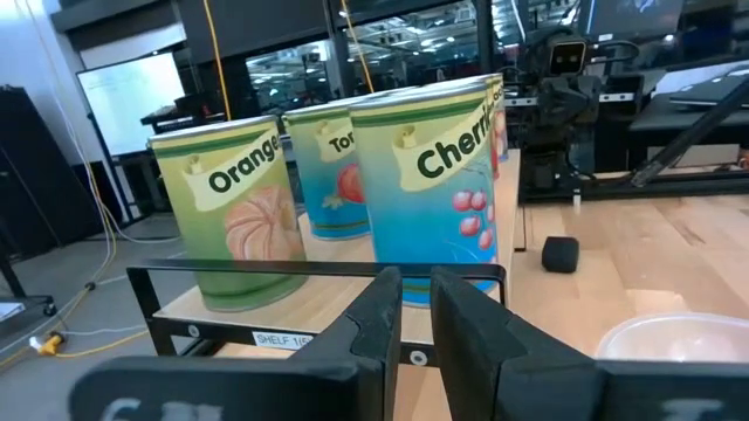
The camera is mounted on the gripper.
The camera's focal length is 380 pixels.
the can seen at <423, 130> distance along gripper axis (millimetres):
62
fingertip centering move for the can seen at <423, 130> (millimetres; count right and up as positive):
8, 34
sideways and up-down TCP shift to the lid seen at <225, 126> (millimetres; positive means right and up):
-86, 32
